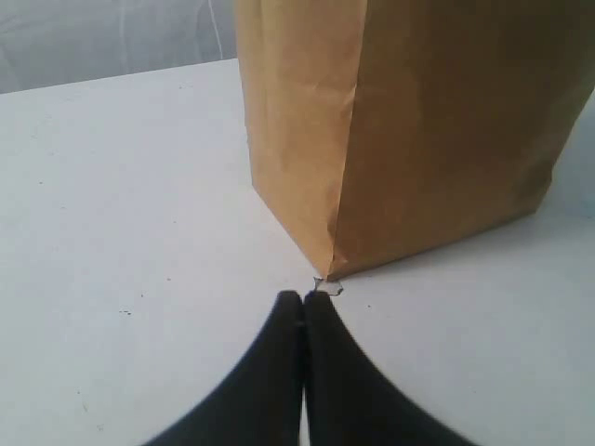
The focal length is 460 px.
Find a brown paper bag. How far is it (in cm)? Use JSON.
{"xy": [410, 123], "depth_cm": 25.7}
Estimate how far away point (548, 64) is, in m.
0.267
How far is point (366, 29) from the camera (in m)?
0.219
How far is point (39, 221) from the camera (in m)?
0.394
